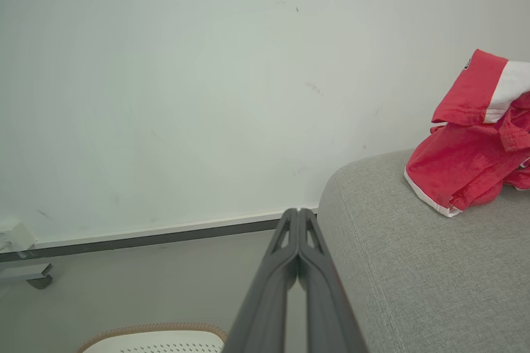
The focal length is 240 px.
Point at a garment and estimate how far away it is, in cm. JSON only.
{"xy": [509, 141], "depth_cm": 22.5}
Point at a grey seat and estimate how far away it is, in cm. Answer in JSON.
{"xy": [491, 284], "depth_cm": 20.2}
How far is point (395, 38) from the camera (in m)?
0.55
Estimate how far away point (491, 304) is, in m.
0.19
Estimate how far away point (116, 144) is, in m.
0.65
